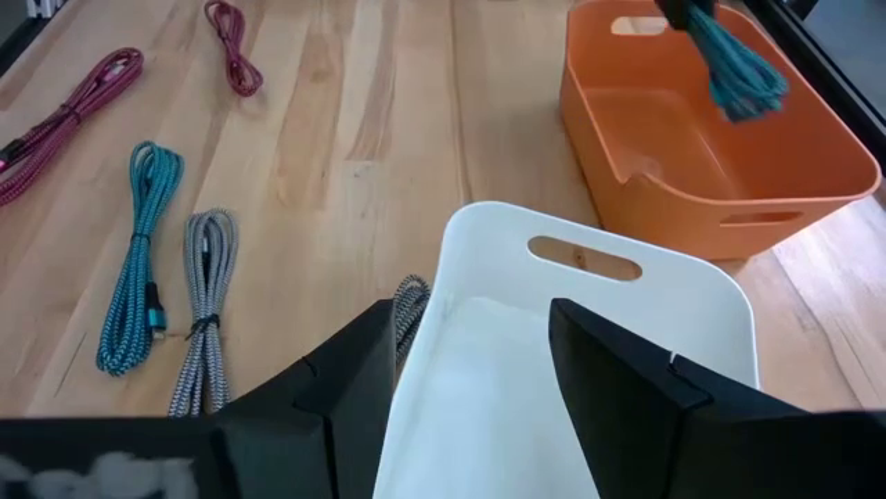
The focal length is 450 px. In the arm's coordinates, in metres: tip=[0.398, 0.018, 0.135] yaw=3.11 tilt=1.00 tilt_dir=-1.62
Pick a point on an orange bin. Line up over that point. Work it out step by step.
Orange bin: pixel (709, 186)
Spot straight below the gripper: (457, 456)
Gap right in the image ≈ 0.197 m
Gap up in the image ≈ 0.193 m
Image right, in the arm's axes = (cos(yaw), sin(yaw)) = (cos(3.11), sin(3.11)) = (-1.000, 0.032)
Image up, in the arm's axes = (-sin(yaw), cos(yaw)) = (-0.032, -1.000)
Move = gap right × image right + gap up × image up = 0.197 × (-1.000, 0.032) + 0.193 × (-0.032, -1.000) = (-0.203, -0.187) m
New position = tip + move = (0.398, 0.018) + (-0.203, -0.187) = (0.195, -0.169) m
Distance to move = √((-0.203)² + (-0.187)²) = 0.276 m
Lined up before the move (within 0.02 m)? 0.276 ≥ 0.02, so no
